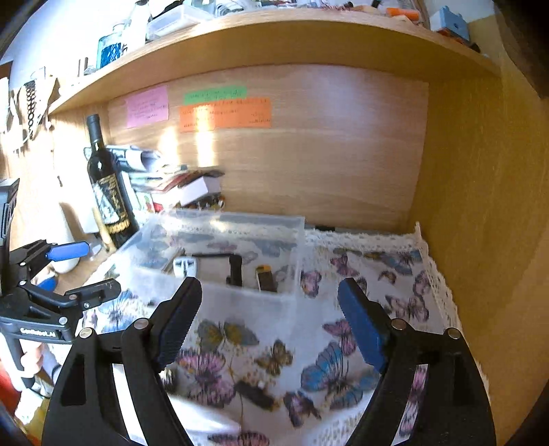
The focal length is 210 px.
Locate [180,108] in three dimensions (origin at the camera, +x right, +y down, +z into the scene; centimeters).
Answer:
(-19.5, -26.1, 38.2)

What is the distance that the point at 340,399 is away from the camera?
0.151m

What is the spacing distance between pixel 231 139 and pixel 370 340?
423mm

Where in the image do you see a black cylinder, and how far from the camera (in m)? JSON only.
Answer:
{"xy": [234, 269], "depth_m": 0.293}

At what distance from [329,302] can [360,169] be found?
10.35 inches

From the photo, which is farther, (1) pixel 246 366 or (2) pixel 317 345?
(2) pixel 317 345

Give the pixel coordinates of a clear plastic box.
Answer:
(240,298)

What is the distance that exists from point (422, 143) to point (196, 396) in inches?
21.06

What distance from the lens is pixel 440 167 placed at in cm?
25.9

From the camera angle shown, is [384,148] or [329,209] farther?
[329,209]

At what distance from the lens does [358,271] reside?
31.8cm

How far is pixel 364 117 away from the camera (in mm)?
327

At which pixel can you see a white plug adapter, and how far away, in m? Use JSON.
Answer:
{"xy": [184, 265], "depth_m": 0.278}

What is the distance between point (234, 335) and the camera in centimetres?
22.8

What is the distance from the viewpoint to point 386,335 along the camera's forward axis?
0.064 metres

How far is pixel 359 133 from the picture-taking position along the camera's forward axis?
347mm

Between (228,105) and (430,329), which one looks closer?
(430,329)

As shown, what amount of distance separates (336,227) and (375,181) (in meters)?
0.127

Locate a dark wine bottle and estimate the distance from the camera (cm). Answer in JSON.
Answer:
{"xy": [107, 185], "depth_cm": 30.5}

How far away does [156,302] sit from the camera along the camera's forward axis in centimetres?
26.2

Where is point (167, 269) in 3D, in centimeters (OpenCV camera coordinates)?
(-17.1, 7.0, 32.1)
